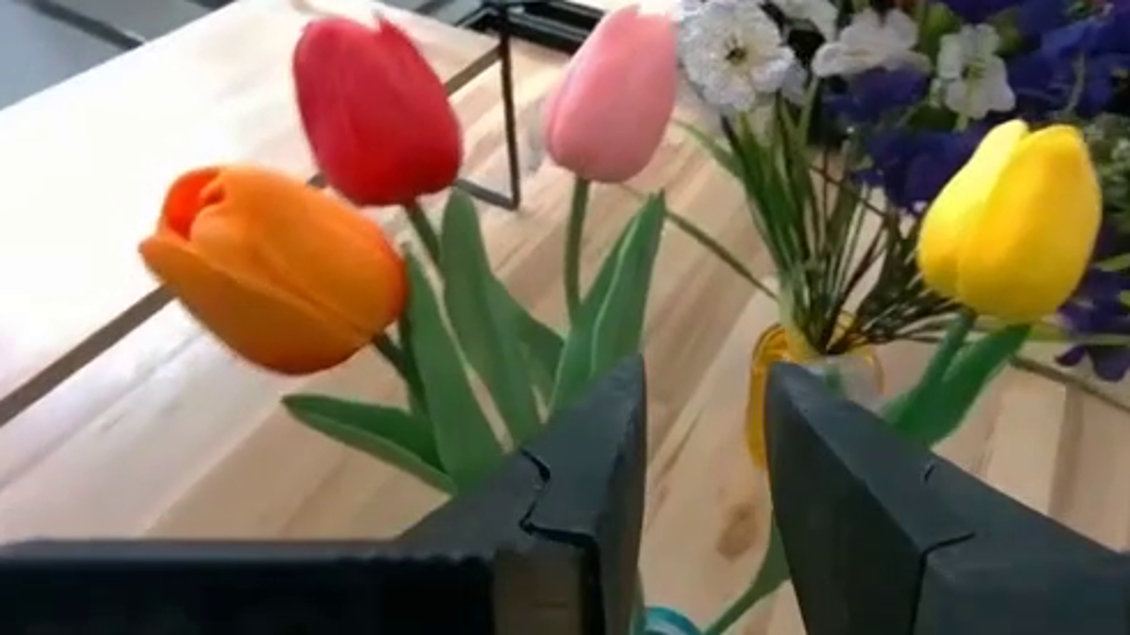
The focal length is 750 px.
Operator: Does moving the blue vase to where the yellow tulip seen at (1013,217) is mean moving it farther from the camera or closer to the camera?
Robot: closer
Operator: Compared with the blue vase, is the yellow tulip seen at (1013,217) down or up in the picture?
Robot: up
Operator: Is the yellow tulip seen at (1013,217) too wide for a 2 centimetres grip? Yes or no?
Robot: yes
Operator: Which direction, right or left, would a robot push the blue vase to get it to the red tulip seen at (378,116)?
Robot: left
Operator: From the camera's view, does the red tulip seen at (378,116) sit to the right or to the left of the yellow tulip seen at (1013,217)?
Robot: left
